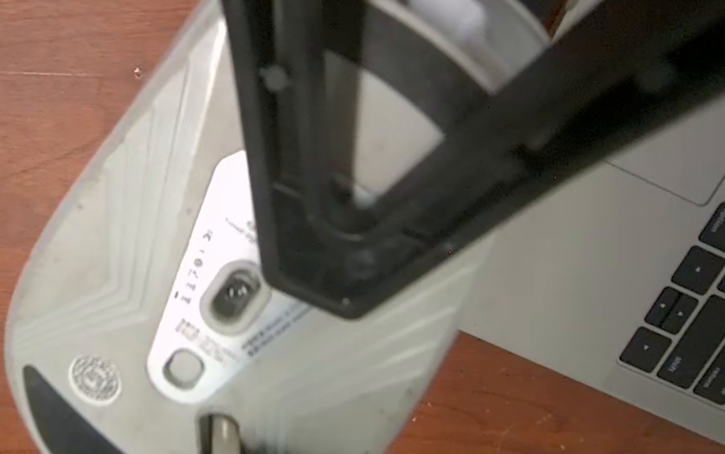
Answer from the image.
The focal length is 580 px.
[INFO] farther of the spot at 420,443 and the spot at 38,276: spot at 420,443
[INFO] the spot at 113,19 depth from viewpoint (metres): 0.210
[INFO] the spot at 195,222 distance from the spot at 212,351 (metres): 0.021
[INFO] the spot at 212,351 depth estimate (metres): 0.093
